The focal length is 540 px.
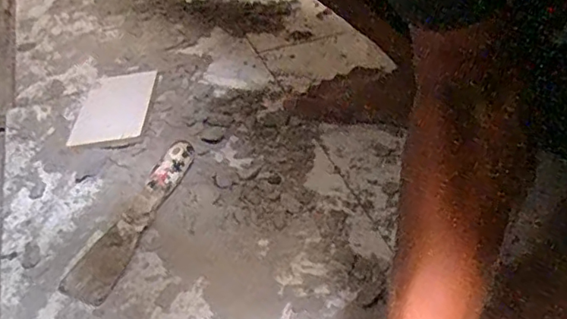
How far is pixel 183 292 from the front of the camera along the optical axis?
470 millimetres

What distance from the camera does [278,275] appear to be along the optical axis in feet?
1.576

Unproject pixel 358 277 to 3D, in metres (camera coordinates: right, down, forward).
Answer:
(0.065, 0.103, 0.474)

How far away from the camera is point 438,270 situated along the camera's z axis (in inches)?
12.05

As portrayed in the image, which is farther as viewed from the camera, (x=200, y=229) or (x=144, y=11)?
(x=144, y=11)

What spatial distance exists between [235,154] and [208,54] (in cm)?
23.6

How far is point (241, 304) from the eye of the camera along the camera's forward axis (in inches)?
18.22

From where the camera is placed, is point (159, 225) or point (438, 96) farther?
point (438, 96)

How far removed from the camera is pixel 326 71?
75.3 centimetres

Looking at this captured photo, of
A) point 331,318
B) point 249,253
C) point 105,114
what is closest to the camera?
point 331,318

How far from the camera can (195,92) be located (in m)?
0.694

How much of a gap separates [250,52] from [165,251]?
0.368 meters

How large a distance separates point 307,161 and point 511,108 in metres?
0.220

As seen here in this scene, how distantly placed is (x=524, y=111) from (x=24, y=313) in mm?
503

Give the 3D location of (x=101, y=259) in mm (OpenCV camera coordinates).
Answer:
(-165, 91, 496)

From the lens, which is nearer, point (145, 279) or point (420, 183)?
point (145, 279)

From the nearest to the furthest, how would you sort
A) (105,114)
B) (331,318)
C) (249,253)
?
(331,318) < (249,253) < (105,114)

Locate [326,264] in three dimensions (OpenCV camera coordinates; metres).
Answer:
(0.039, 0.094, 0.488)

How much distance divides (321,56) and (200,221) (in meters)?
0.343

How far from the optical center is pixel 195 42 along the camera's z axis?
80.1 centimetres

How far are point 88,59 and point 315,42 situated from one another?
0.323 m

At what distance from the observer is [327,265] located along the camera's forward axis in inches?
19.17

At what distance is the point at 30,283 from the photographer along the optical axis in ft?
1.584
